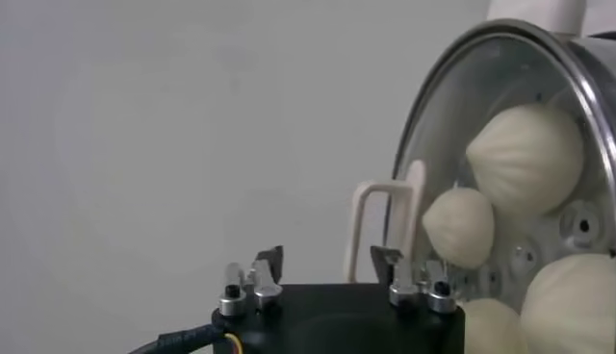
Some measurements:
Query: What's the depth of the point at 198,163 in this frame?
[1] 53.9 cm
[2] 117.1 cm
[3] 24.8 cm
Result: 1
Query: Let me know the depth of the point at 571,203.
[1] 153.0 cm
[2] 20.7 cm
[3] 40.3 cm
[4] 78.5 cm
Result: 2
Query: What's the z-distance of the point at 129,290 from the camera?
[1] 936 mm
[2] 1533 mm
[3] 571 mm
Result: 3
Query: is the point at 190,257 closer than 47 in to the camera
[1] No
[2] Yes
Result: 2
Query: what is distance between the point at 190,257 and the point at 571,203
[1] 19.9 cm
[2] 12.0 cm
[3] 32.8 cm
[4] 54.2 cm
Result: 4
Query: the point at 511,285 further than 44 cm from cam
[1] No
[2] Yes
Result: 1
